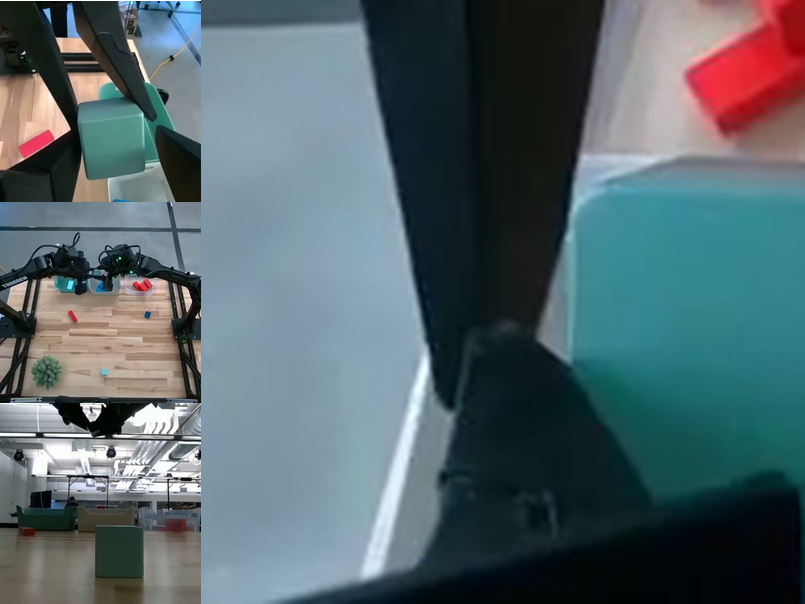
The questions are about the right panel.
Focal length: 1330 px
Is the light teal block located at (x=766, y=365) nearer to the point the photo was taken from than the spot at pixel (x=729, y=26)?
[A] No
[B] Yes
B
Is the spot at pixel (x=725, y=75) nearer to the point the photo was taken from than the spot at pixel (x=268, y=259)?
[A] No
[B] Yes
B
Is the spot at pixel (x=374, y=242) nearer to the point the photo was taken from than the spot at pixel (x=476, y=499)?
[A] No
[B] Yes
A
Kindly provide the distance between the light teal block located at (x=766, y=365) and the spot at pixel (x=284, y=442).
[A] 783 millimeters
[B] 6151 millimeters
[C] 1556 millimeters
[D] 3094 millimeters
C
